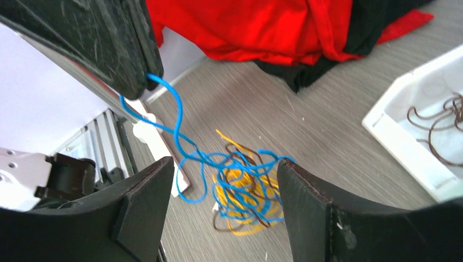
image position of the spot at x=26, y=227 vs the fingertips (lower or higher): Lower.
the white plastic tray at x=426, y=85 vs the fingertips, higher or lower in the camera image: Higher.
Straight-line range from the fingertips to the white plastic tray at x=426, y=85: 0.27 m.
